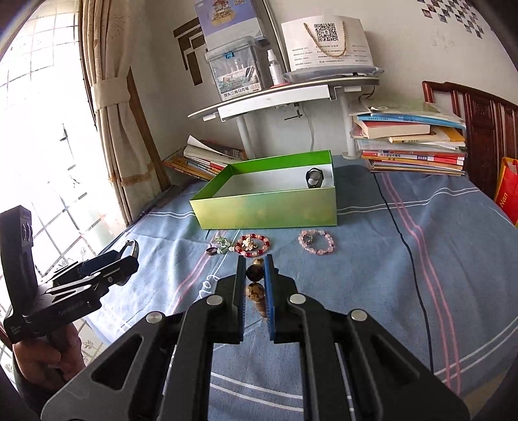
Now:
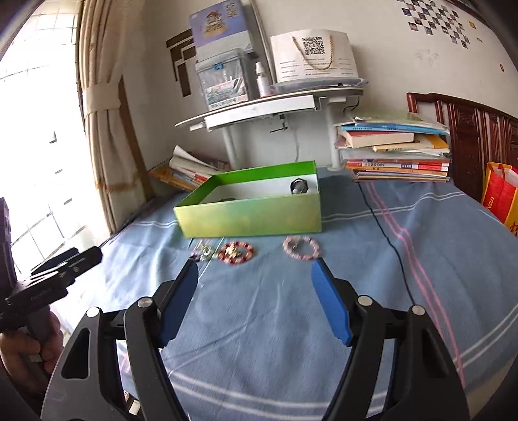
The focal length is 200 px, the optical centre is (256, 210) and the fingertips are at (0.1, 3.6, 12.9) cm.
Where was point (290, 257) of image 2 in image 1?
[306, 251]
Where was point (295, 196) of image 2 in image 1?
[310, 190]
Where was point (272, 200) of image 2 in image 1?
[288, 193]
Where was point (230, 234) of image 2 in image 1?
[246, 226]
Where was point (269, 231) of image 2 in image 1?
[285, 223]
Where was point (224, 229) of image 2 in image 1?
[240, 221]
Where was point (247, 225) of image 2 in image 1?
[263, 217]
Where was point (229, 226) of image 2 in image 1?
[245, 218]
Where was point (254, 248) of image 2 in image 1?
[270, 241]
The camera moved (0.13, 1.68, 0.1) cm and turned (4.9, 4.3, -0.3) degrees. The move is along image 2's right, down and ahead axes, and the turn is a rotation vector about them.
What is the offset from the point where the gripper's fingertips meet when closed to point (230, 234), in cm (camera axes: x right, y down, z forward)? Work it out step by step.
Match in image 1: (246, 226)
Lens distortion: small
Without the rotation = (246, 226) rotated by (-4.9, -4.3, 0.3) degrees = (231, 243)
Parallax in y = 243 - 234 = 9 px, too small to triangulate
Depth ≈ 36.6 cm
Right of the camera = (x - centre x) * depth / focal length = (230 - 256) * 36.6 / 200 = -4.8 cm
Down from the camera = (y - centre y) * depth / focal length = (234 - 210) * 36.6 / 200 = 4.4 cm
From the fingertips = (right, down, depth) - fingertips = (-4.8, 4.4, 36.6) - (0.1, 3.6, 12.9) = (-4.9, 0.8, 23.7) cm
Between the fingers? no
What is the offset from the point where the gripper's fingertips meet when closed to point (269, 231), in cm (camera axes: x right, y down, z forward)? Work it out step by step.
Match in image 1: (285, 223)
Lens distortion: small
Without the rotation = (285, 223) rotated by (-4.9, -4.3, 0.3) degrees = (270, 240)
Parallax in y = 240 - 231 = 9 px, too small to triangulate
Depth ≈ 34.2 cm
Right of the camera ≈ 2.4 cm
Down from the camera ≈ 3.6 cm
From the fingertips = (right, down, depth) - fingertips = (2.4, 3.6, 34.2) - (0.1, 3.6, 12.9) = (2.3, 0.0, 21.3) cm
Between the fingers? no
